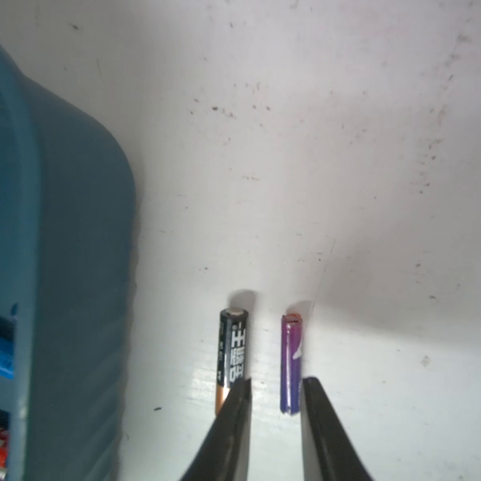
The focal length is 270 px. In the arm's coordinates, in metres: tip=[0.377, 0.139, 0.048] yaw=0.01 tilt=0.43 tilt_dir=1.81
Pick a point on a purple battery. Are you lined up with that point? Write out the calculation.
Purple battery: pixel (290, 366)
Where the gripper would land: (279, 351)
Gap right in the image ~ 0.005 m
Gap up in the image ~ -0.006 m
Image right, in the arm's axes = (cos(yaw), sin(yaw)) = (cos(0.01), sin(0.01)) = (1.000, 0.010)
Image up, in the arm's axes = (-sin(yaw), cos(yaw)) = (-0.010, 1.000)
Move = gap right * image right + gap up * image up = 0.005 * (1.000, 0.010) + (-0.006) * (-0.010, 1.000) = (0.005, -0.006) m
New position = tip + move = (0.377, 0.139) + (0.005, -0.006) = (0.382, 0.133) m
Distance to move = sqrt(0.005**2 + (-0.006)**2) = 0.008 m
Lined up (within 0.02 m)? 0.008 < 0.02, so yes
